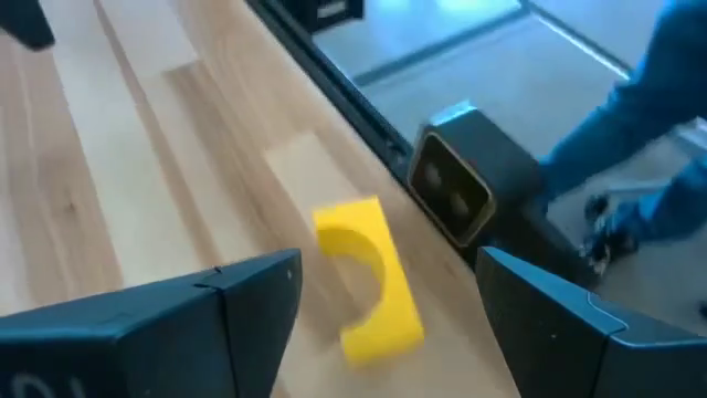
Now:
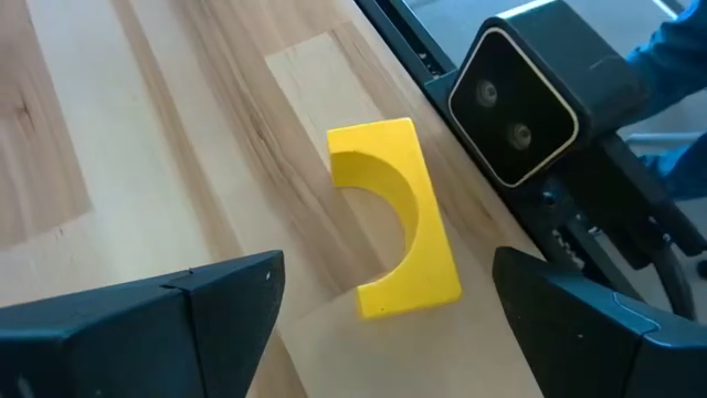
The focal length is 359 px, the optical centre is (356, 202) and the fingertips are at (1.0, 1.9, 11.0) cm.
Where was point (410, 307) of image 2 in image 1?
[384, 348]
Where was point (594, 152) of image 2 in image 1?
[515, 217]
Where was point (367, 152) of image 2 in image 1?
[345, 226]
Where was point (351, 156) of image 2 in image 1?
[333, 230]
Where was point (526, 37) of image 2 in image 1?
[451, 139]
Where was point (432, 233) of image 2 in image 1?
[397, 286]
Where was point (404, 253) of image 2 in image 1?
[377, 304]
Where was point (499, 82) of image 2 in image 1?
[440, 167]
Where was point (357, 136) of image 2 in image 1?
[336, 214]
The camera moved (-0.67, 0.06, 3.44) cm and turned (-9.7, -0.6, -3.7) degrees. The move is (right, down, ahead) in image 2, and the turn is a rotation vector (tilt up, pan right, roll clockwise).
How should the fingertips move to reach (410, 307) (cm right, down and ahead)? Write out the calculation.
Match in image 1: (384, 348)
Lens distortion: small
With the camera's turn undone = (384, 348) rotated by (9.7, 0.6, 3.7) degrees = (379, 283)
Parallax in x = 379 - 410 = -31 px
Pixels from centre = 379 - 356 = 23 px
Depth = (focal length * move right - pixels from centre * move ahead) / parallax = (359 * (-0.67) - 23 * 3.44) / (-31) = (-240.53 - 79.12) / (-31) = -319.65 / (-31) = 10.3 cm
Right of the camera = (x - centre x) * depth / focal length = (410 - 356) * 10.3 / 359 = 1.5 cm
Down from the camera = (y - centre y) * depth / focal length = (307 - 202) * 10.3 / 359 = 3.0 cm
From the fingertips = (right, down, depth) - fingertips = (1.5, 3.0, 10.3) - (1.0, 1.9, 11.0) = (0.5, 1.1, -0.7) cm
Would the fingertips close on that exact spot? yes
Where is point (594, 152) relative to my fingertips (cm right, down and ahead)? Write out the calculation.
Match in image 1: (515, 217)
Lens distortion: small
With the camera's turn undone = (515, 217) rotated by (9.7, 0.6, 3.7) degrees = (521, 166)
Parallax in x = 521 - 594 = -73 px
Pixels from centre = 521 - 356 = 165 px
Depth = (focal length * move right - pixels from centre * move ahead) / parallax = (359 * (-0.67) - 165 * 3.44) / (-73) = (-240.53 - 567.6) / (-73) = -808.13 / (-73) = 11.1 cm
Right of the camera = (x - centre x) * depth / focal length = (594 - 356) * 11.1 / 359 = 7.4 cm
Down from the camera = (y - centre y) * depth / focal length = (152 - 202) * 11.1 / 359 = -1.5 cm
From the fingertips = (right, down, depth) - fingertips = (7.4, -1.5, 11.1) - (1.0, 1.9, 11.0) = (6.4, -3.4, 0.1) cm
Would the fingertips close on that exact spot? no
